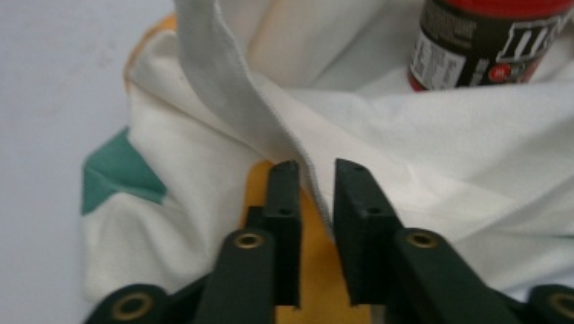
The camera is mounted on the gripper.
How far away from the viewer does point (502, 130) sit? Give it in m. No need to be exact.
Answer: ~0.14 m
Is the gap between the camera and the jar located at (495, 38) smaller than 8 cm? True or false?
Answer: False
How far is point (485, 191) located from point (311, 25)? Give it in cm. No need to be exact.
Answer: ~12 cm
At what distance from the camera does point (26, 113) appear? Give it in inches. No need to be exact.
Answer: ~9 in
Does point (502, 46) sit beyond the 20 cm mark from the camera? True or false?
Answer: False
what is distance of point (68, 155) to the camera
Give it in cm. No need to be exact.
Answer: ~20 cm
